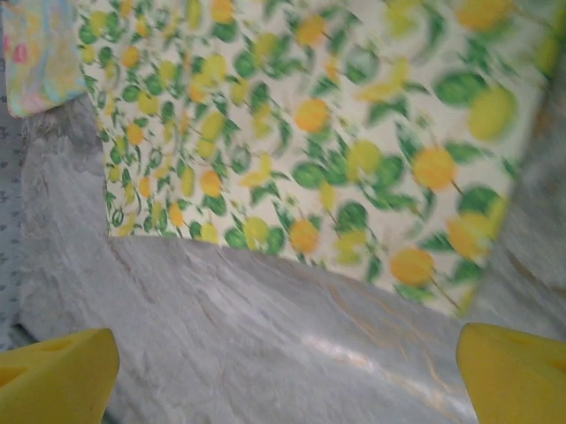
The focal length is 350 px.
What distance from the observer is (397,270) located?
19.8 cm

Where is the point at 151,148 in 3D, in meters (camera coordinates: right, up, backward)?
(-0.128, 0.062, -0.333)

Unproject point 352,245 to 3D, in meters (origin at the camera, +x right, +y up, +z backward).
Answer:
(0.042, -0.020, -0.214)

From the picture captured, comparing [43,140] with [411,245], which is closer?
[411,245]

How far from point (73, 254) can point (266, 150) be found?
371 millimetres

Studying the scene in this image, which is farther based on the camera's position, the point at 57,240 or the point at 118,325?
the point at 57,240

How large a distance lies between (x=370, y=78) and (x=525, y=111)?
0.271 ft

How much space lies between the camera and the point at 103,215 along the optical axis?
1.360 ft

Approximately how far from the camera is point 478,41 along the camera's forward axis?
0.170 metres

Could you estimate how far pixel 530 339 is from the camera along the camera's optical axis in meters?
0.080

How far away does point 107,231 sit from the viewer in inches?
16.15

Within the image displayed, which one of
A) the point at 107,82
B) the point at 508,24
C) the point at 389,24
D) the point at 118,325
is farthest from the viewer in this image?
the point at 118,325

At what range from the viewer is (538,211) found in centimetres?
15.8

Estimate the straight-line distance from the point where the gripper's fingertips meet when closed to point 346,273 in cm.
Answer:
12.9

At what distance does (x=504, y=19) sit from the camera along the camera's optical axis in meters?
0.163

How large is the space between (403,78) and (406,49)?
0.052 ft

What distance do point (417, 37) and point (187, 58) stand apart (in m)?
0.193

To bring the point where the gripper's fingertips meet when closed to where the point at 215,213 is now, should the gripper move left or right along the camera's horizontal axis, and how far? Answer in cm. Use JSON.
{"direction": "left", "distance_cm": 5.6}

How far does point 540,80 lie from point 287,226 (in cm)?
15.9

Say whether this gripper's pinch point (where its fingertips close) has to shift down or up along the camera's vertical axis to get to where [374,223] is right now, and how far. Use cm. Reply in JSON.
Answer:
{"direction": "up", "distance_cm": 2.9}

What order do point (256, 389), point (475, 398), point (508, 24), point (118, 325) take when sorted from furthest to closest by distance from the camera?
point (118, 325) > point (256, 389) > point (508, 24) > point (475, 398)

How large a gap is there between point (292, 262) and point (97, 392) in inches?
6.64

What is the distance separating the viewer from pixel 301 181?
233 mm

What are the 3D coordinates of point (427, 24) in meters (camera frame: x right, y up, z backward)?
(0.077, 0.102, -0.184)

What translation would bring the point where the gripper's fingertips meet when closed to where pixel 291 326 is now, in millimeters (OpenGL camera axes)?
(4, -46, -153)

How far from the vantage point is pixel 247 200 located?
0.847 feet

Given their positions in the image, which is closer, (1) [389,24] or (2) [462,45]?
(2) [462,45]
